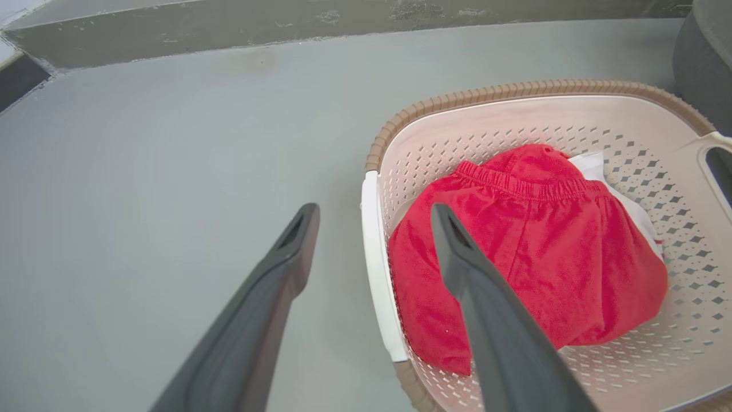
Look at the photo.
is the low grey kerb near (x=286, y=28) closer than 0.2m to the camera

No.

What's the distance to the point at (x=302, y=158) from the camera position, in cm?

I'd say 35.7cm.

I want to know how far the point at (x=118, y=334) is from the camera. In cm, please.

Looks like 27.9cm.

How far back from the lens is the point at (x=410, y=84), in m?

Roughly 0.399m from the viewpoint.

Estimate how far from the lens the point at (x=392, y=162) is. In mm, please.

Roughly 220mm from the viewpoint.

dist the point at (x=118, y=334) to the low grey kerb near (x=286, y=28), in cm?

43.9cm or so.

